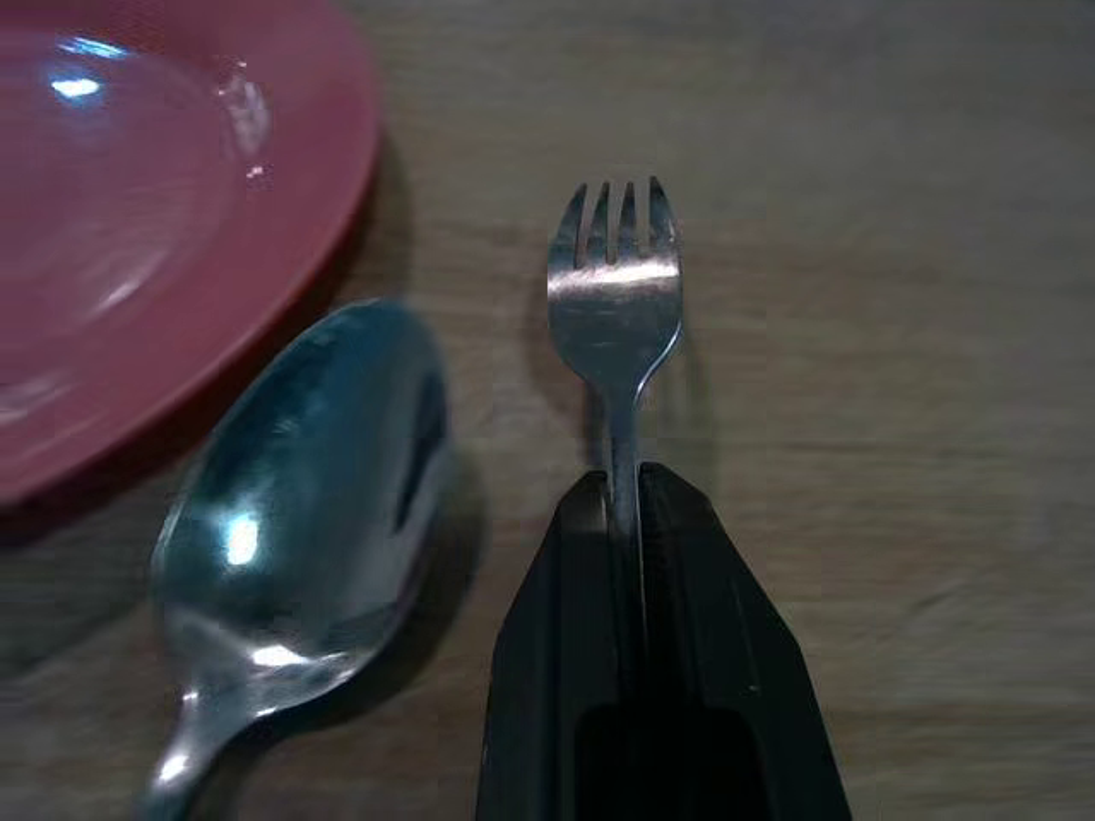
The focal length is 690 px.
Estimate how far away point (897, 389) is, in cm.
13.1
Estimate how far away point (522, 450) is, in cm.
11.6
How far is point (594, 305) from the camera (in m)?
0.12
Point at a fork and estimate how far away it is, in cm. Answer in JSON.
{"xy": [613, 283], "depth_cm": 12.2}
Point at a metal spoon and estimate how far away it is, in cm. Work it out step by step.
Pixel: (286, 563)
Endpoints: (173, 509), (398, 626)
Span in the image = √((398 - 173)² + (626 - 509)²) = 254 px
Actual span ≈ 3.3 cm
Distance from the camera = focal length × actual span / span in the image = 690 × 3.3 / 254 = 9.0 cm
